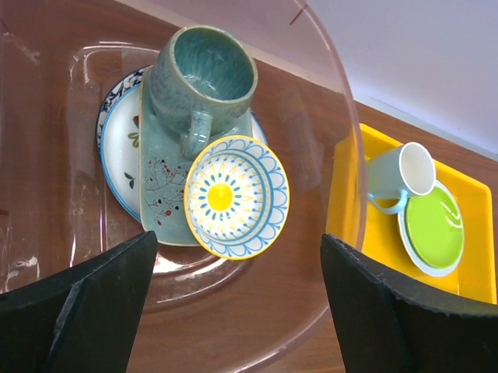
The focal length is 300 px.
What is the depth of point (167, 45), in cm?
28.0
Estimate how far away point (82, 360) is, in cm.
8.4
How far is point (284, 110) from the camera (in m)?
0.425
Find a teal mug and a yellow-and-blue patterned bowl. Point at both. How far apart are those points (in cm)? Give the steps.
Teal mug: at (203, 75), depth: about 35.9 cm
Yellow-and-blue patterned bowl: at (236, 200), depth: about 34.7 cm
Difference in the image plane: about 15.3 cm
Depth difference = 35.9 - 34.7 = 1.2 cm
Straight-line distance = sqrt(difference in the image plane^2 + depth difference^2) = sqrt(15.3^2 + 1.2^2) = 15.3 cm
